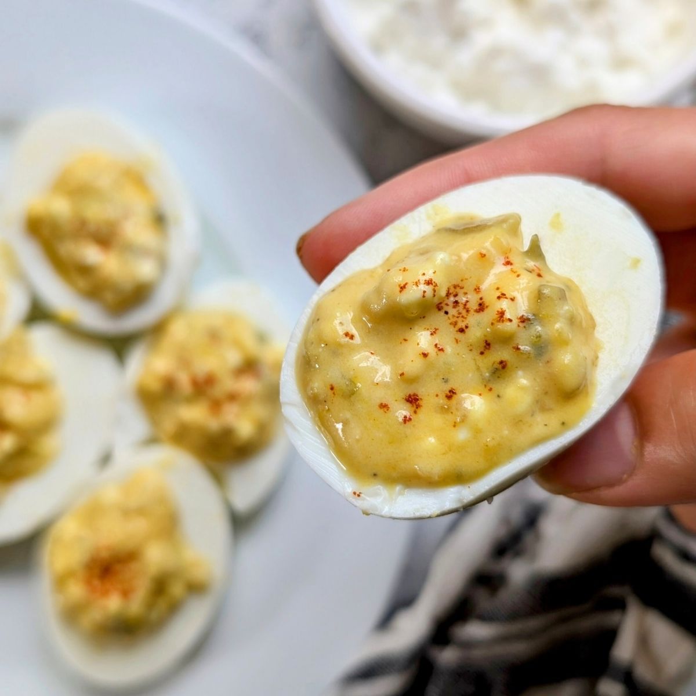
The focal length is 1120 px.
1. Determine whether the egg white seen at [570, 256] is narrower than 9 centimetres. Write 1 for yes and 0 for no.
1
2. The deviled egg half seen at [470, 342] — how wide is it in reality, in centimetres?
Roughly 3.6 centimetres
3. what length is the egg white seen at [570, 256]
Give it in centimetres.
Roughly 5.7 centimetres
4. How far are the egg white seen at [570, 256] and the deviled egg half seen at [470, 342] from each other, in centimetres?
Roughly 2.3 centimetres
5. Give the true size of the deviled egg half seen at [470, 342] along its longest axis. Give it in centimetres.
Roughly 5.3 centimetres
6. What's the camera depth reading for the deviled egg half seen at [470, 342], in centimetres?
Roughly 14.4 centimetres
